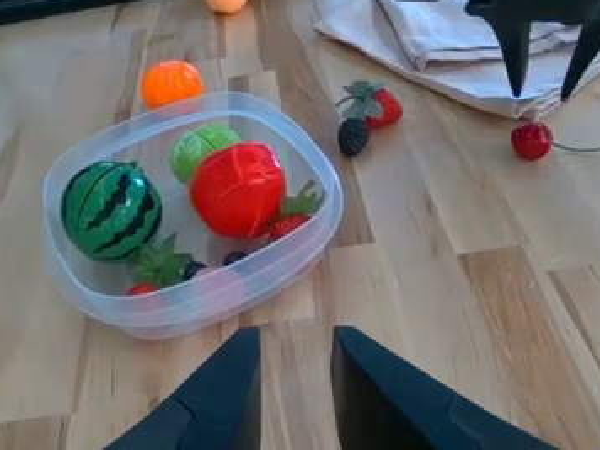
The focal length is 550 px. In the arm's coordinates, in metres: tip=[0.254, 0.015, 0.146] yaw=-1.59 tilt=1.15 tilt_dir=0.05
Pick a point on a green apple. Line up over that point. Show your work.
Green apple: pixel (213, 137)
Spot straight below the gripper: below the picture
Gap right in the picture: about -0.054 m
Gap up in the picture: about 0.242 m
Picture right, in the arm's axes = (cos(yaw), sin(yaw)) = (cos(-1.59), sin(-1.59)) = (-0.019, -1.000)
Picture up, in the arm's axes = (-sin(yaw), cos(yaw)) = (1.000, -0.019)
Move = gap right * picture right + gap up * picture up = -0.054 * (-0.019, -1.000) + 0.242 * (1.000, -0.019) = (0.243, 0.049) m
Goal = tip + move = (0.254, 0.015) + (0.243, 0.049) = (0.497, 0.064) m
Distance to move = sqrt(0.243^2 + 0.049^2) = 0.248 m
Lined up to begin with (within 0.02 m)? 0.248 >= 0.02, so no
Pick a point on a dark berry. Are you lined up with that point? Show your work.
Dark berry: pixel (354, 130)
Spot straight below the gripper: below the picture
Gap right in the picture: about 0.041 m
Gap up in the picture: about 0.272 m
Picture right, in the arm's axes = (cos(yaw), sin(yaw)) = (cos(-1.59), sin(-1.59)) = (-0.019, -1.000)
Picture up, in the arm's axes = (-sin(yaw), cos(yaw)) = (1.000, -0.019)
Move = gap right * picture right + gap up * picture up = 0.041 * (-0.019, -1.000) + 0.272 * (1.000, -0.019) = (0.271, -0.046) m
Goal = tip + move = (0.254, 0.015) + (0.271, -0.046) = (0.525, -0.031) m
Distance to move = sqrt(0.271^2 + (-0.046)^2) = 0.275 m
Lined up (within 0.02 m)? 0.275 >= 0.02, so no
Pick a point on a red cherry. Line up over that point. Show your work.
Red cherry: pixel (531, 137)
Spot straight below the gripper: below the picture
Gap right in the picture: about 0.151 m
Gap up in the picture: about 0.242 m
Picture right, in the arm's axes = (cos(yaw), sin(yaw)) = (cos(-1.59), sin(-1.59)) = (-0.019, -1.000)
Picture up, in the arm's axes = (-sin(yaw), cos(yaw)) = (1.000, -0.019)
Move = gap right * picture right + gap up * picture up = 0.151 * (-0.019, -1.000) + 0.242 * (1.000, -0.019) = (0.239, -0.156) m
Goal = tip + move = (0.254, 0.015) + (0.239, -0.156) = (0.493, -0.141) m
Distance to move = sqrt(0.239^2 + (-0.156)^2) = 0.285 m
Lined up to begin with (within 0.02 m)? 0.285 >= 0.02, so no
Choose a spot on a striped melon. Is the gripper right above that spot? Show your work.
Striped melon: pixel (112, 203)
Spot straight below the gripper: below the picture
Gap right in the picture: about -0.104 m
Gap up in the picture: about 0.172 m
Picture right, in the arm's axes = (cos(yaw), sin(yaw)) = (cos(-1.59), sin(-1.59)) = (-0.019, -1.000)
Picture up, in the arm's axes = (-sin(yaw), cos(yaw)) = (1.000, -0.019)
Move = gap right * picture right + gap up * picture up = -0.104 * (-0.019, -1.000) + 0.172 * (1.000, -0.019) = (0.174, 0.101) m
Goal = tip + move = (0.254, 0.015) + (0.174, 0.101) = (0.428, 0.116) m
Distance to move = sqrt(0.174^2 + 0.101^2) = 0.201 m
Lined up (within 0.02 m)? 0.201 >= 0.02, so no
